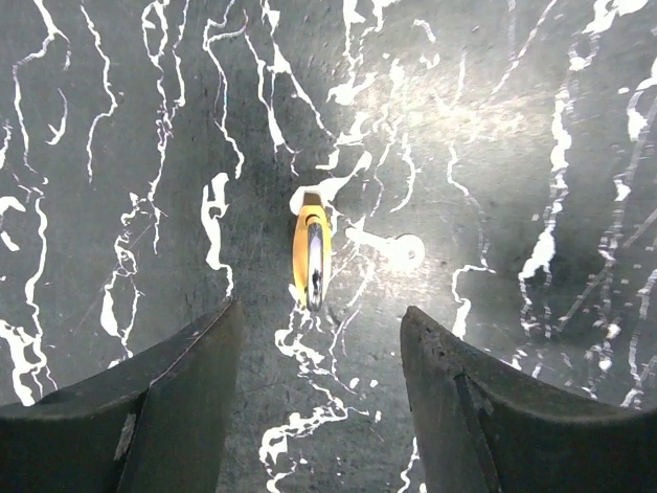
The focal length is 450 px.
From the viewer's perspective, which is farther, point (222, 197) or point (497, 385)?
point (222, 197)

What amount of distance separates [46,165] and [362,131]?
0.529 ft

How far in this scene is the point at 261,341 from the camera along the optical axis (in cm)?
25.9

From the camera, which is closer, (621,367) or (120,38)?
(120,38)

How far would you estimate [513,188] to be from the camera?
237mm

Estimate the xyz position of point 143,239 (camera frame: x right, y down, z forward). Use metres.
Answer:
(-0.098, -0.004, 0.240)

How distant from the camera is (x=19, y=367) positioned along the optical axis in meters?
0.261

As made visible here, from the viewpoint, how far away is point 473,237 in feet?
0.801

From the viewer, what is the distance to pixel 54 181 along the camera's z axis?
0.230 m

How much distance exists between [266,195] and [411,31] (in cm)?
10.6

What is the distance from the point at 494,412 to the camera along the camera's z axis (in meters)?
0.065

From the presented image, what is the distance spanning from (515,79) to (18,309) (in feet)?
0.958

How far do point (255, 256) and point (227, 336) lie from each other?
0.122 meters

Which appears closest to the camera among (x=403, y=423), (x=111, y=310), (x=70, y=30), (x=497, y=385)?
(x=497, y=385)

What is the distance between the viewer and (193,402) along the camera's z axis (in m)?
0.092

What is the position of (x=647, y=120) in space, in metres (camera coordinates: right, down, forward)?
(0.162, -0.064, 0.229)

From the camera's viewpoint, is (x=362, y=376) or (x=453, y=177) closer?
(x=453, y=177)

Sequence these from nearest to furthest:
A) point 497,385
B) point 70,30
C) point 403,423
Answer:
1. point 497,385
2. point 70,30
3. point 403,423

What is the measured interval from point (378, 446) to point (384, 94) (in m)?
0.209

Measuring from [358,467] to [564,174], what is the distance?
0.699ft

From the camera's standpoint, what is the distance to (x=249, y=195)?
0.235 metres

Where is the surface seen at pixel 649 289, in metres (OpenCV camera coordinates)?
(0.183, 0.024, 0.255)

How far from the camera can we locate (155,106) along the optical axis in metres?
0.221
